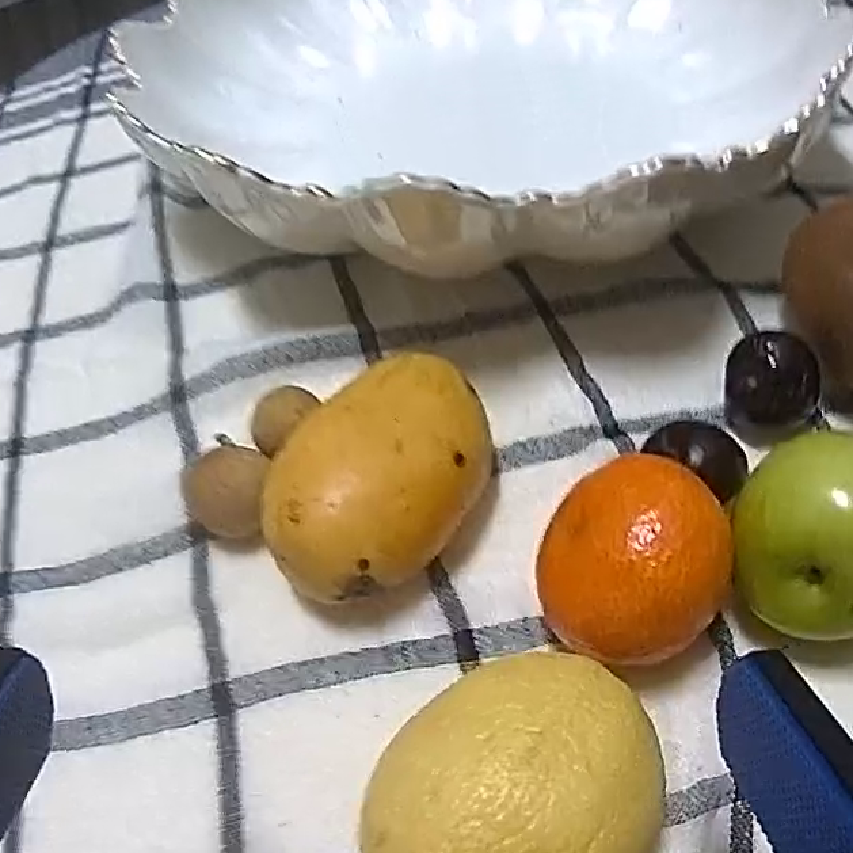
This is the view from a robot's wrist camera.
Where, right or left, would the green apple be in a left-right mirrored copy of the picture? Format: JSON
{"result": "left"}
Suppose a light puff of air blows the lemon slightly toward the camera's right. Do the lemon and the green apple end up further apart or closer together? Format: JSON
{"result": "closer together"}
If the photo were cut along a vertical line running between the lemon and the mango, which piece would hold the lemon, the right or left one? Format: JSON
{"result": "right"}
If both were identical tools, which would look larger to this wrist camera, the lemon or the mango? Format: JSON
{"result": "the lemon"}
